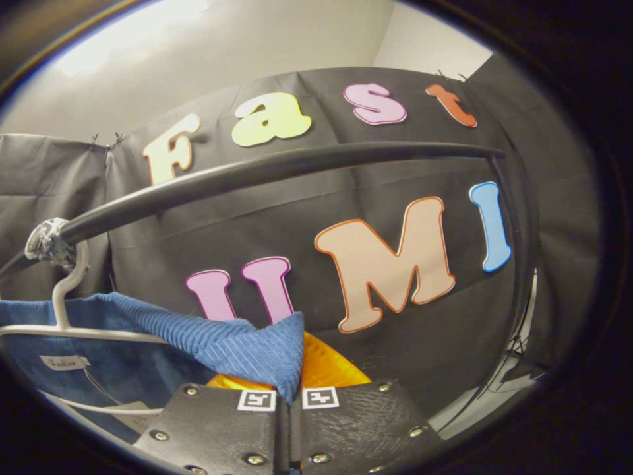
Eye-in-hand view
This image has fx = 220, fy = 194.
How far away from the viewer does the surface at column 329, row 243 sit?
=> 48.1 cm
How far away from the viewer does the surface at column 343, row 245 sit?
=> 48.1 cm
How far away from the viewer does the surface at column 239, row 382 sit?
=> 7.2 cm
